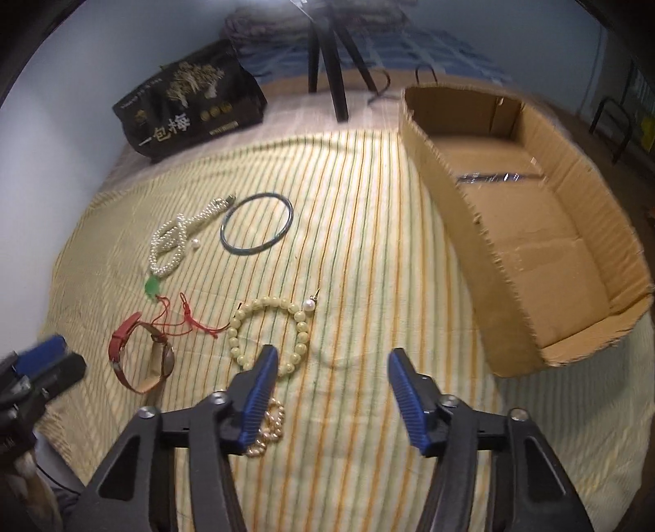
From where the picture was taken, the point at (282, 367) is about 0.158 m away.
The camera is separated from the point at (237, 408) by 0.072 m.
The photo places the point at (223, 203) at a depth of 0.234 m.
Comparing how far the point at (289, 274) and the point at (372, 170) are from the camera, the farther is the point at (372, 170).
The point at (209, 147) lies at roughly 0.303 m from the camera.
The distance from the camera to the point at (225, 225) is 0.222 m.
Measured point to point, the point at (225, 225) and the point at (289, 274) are 0.091 m apart.
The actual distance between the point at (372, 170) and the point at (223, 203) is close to 0.153 m.
